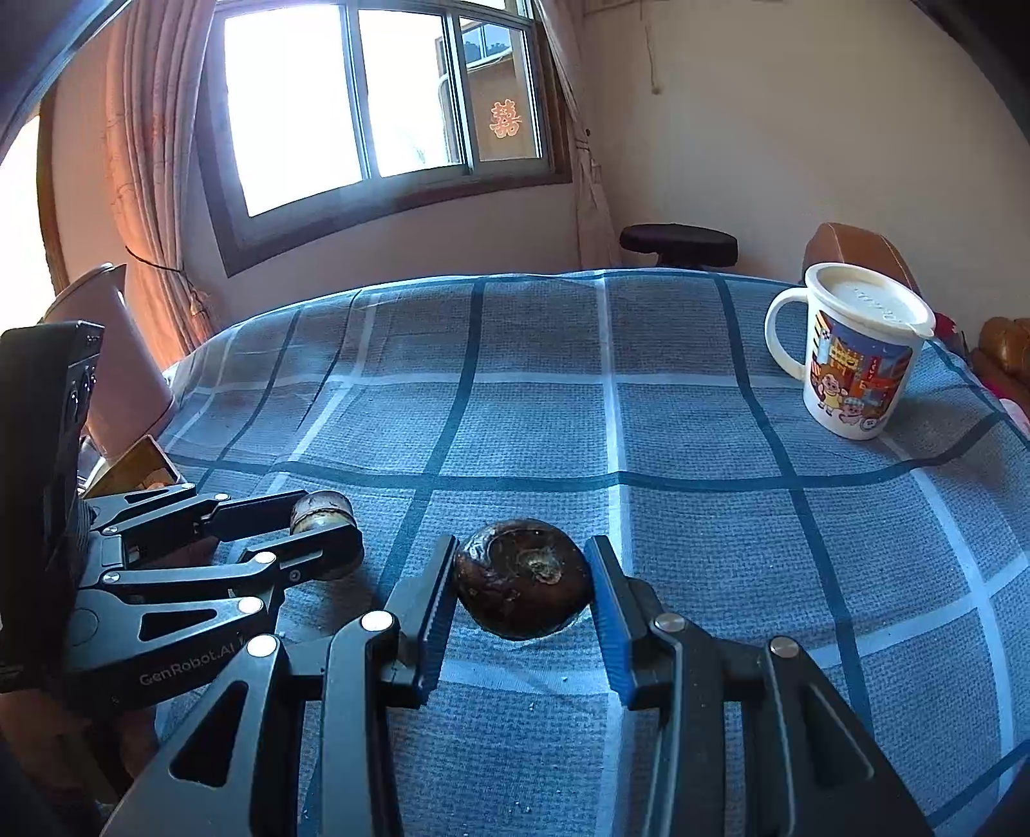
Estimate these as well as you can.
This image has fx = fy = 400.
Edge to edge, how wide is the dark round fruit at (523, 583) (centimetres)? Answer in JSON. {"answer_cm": 3.7}
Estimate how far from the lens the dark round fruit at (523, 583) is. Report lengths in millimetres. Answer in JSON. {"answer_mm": 99}
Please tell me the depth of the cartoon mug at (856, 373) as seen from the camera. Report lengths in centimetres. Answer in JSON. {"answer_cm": 17.1}
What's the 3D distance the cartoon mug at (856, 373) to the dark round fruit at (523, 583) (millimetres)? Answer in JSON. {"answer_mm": 229}
